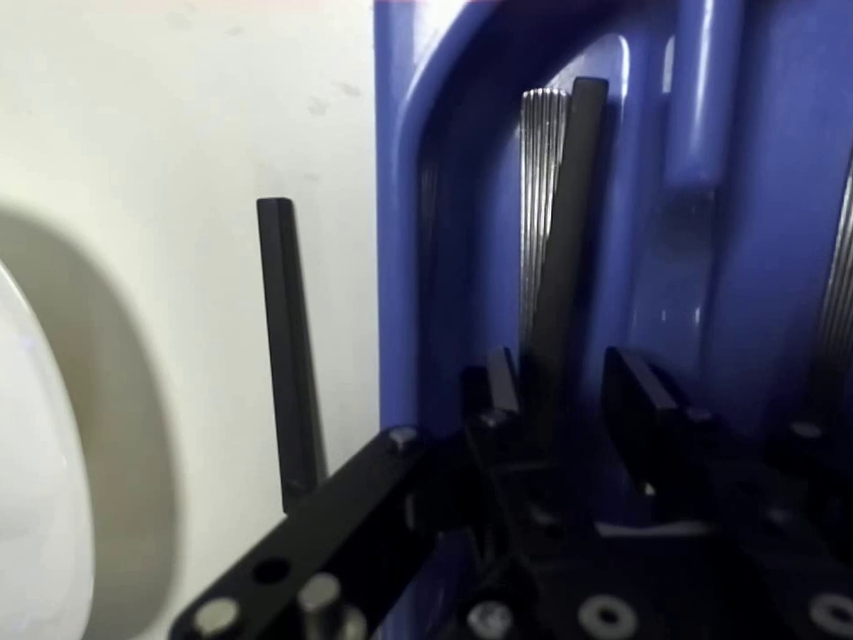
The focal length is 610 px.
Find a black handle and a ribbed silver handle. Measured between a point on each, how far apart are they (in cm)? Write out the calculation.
Black handle: at (579, 169), depth: about 16.4 cm
Ribbed silver handle: at (542, 160), depth: about 17.0 cm
Difference across the image: about 1.0 cm
Depth difference = 17.0 - 16.4 = 0.6 cm
Distance = sqrt(difference across the image^2 + depth difference^2) = sqrt(1.0^2 + 0.6^2) = 1.2 cm
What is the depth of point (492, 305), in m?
0.186
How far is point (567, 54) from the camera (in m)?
0.163
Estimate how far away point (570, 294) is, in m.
0.172
